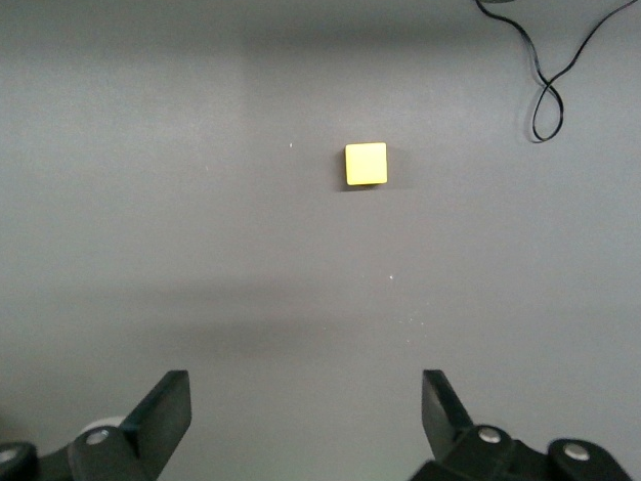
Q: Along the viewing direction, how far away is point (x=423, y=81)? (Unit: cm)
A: Roughly 52.5 cm from the viewpoint.
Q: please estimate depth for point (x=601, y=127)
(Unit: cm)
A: It's 52.6 cm away.
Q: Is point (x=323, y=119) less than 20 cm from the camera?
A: No.
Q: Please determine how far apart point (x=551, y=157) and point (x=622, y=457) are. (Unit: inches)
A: 19.2 in or so.
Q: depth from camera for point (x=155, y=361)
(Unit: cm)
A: It's roughly 61.0 cm from the lens.
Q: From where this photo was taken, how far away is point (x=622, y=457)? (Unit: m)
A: Roughly 0.609 m from the viewpoint.
